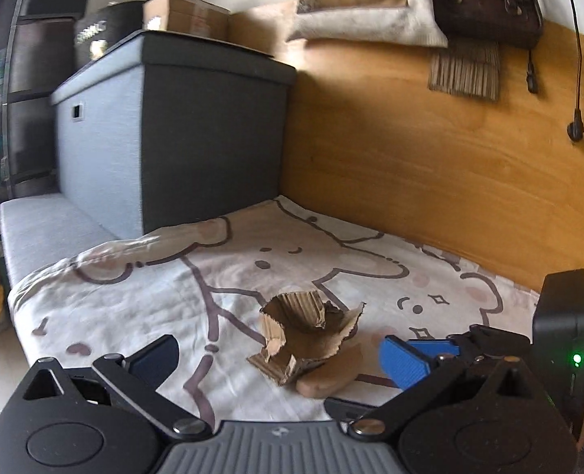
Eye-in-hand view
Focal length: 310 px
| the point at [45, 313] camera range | 0.264 m |
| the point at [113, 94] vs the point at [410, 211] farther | the point at [410, 211] |
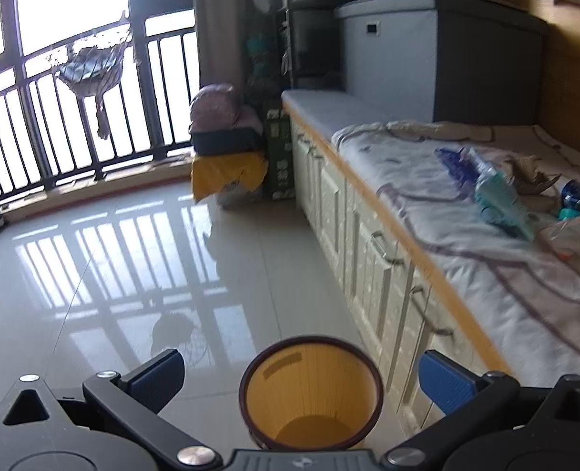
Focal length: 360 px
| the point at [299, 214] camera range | 1.612 m |
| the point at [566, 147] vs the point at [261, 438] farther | the point at [566, 147] |
